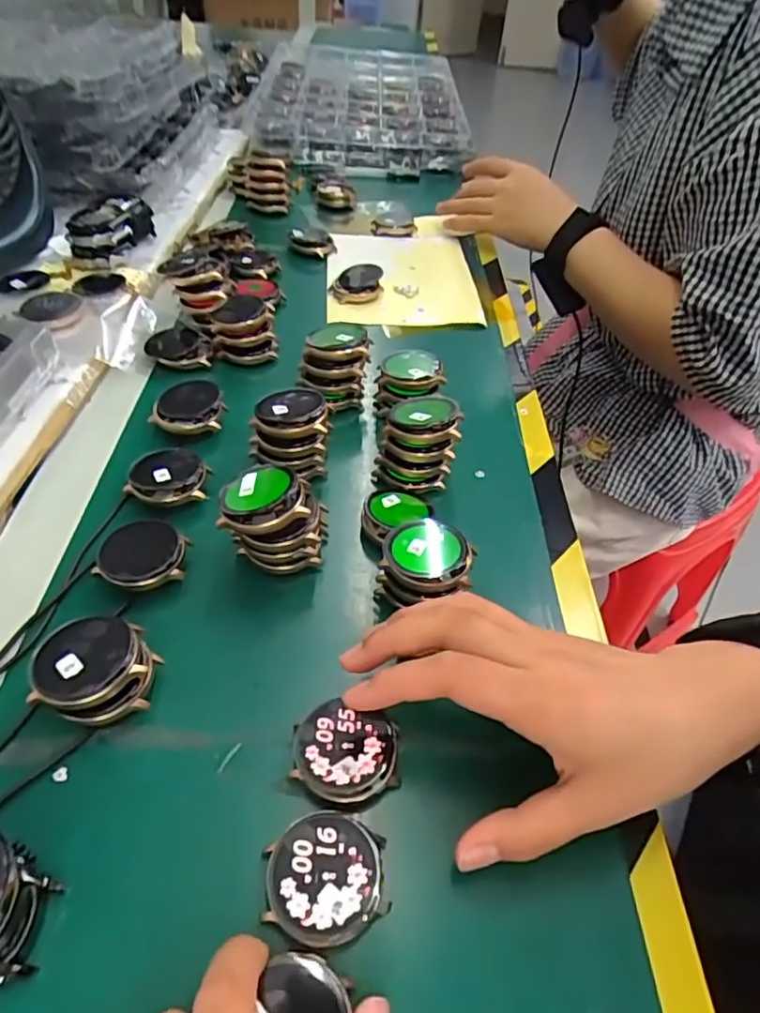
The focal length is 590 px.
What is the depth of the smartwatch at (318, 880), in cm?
23.0
